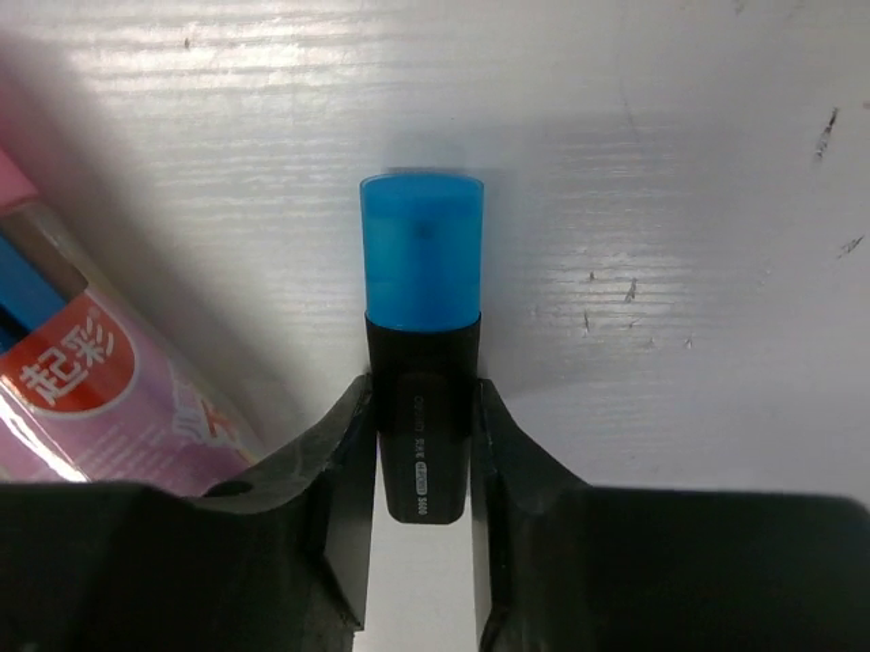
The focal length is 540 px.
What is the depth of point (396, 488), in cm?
14.8
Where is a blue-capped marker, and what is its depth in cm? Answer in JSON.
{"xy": [422, 216], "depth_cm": 10.9}
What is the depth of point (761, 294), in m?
0.131
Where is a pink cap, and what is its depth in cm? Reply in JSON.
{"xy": [16, 189], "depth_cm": 10.9}
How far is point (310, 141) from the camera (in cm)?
11.6
